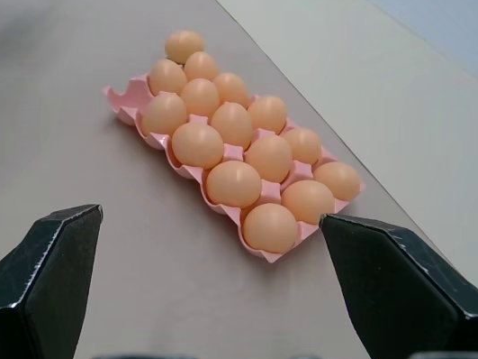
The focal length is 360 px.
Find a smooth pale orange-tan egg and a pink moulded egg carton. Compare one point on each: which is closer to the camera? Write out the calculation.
Smooth pale orange-tan egg: pixel (270, 225), depth ~ 25.2 cm
Pink moulded egg carton: pixel (128, 104), depth ~ 35.8 cm
Depths: 25.2 < 35.8
Answer: smooth pale orange-tan egg
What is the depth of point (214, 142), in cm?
29.3
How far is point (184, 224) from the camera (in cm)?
28.8
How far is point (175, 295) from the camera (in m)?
0.24
